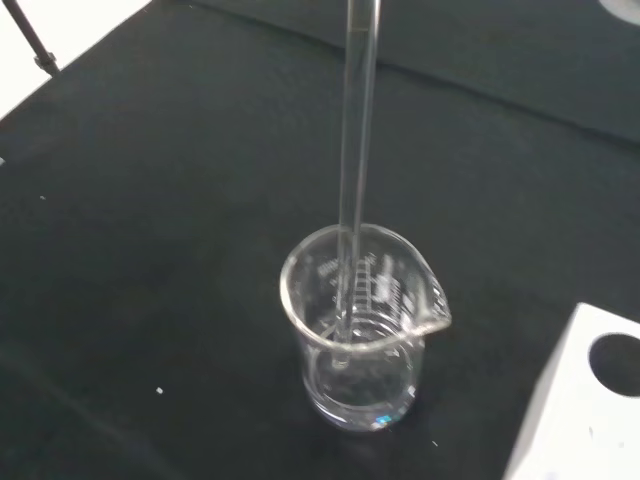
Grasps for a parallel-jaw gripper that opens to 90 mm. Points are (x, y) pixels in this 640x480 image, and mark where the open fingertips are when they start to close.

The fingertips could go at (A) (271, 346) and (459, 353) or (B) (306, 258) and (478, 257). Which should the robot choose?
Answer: A

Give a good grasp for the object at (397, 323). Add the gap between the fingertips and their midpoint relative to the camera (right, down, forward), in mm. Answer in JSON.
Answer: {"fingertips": [[271, 317], [456, 311]], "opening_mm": 90, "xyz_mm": [20, 36, 298]}

